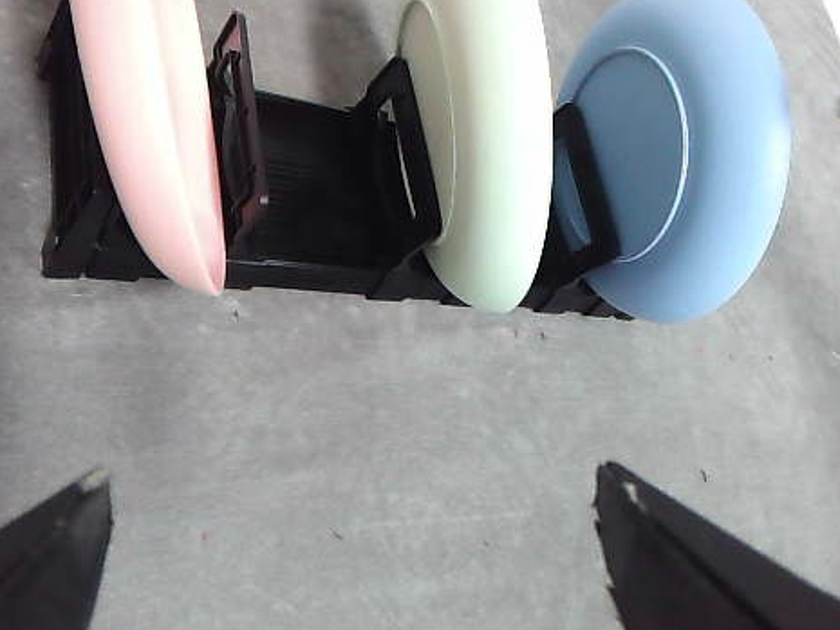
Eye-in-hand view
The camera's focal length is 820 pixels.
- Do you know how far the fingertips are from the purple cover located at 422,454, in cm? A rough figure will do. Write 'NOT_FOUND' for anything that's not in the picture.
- NOT_FOUND
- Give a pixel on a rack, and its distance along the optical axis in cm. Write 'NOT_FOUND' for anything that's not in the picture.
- 308,186, 46 cm
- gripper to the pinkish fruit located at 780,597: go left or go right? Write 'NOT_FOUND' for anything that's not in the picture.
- NOT_FOUND
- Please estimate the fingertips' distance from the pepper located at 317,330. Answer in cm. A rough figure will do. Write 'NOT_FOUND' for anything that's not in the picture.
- NOT_FOUND
